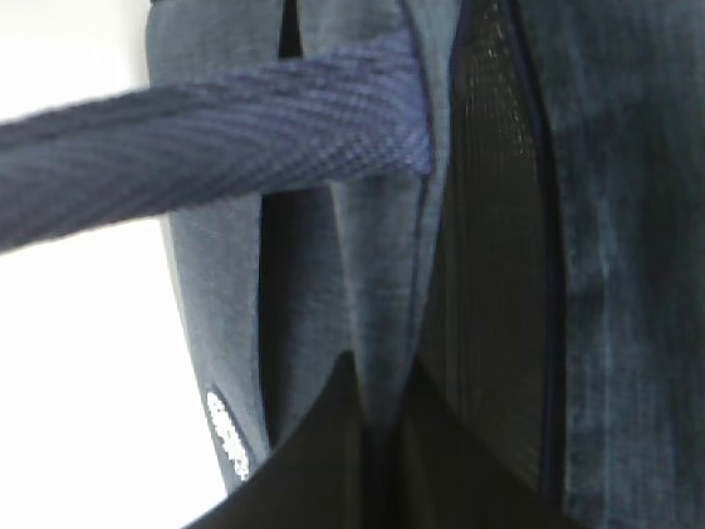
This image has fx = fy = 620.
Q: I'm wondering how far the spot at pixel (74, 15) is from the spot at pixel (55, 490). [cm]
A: Roughly 23.0 cm.
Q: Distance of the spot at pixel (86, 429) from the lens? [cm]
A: Roughly 31.8 cm.
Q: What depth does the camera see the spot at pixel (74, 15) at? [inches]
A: Roughly 11.1 in.
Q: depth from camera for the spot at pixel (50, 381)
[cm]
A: Roughly 30.9 cm.
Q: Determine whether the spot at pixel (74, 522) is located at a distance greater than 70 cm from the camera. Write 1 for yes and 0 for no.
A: 0
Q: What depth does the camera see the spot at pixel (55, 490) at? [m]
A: Roughly 0.320 m.
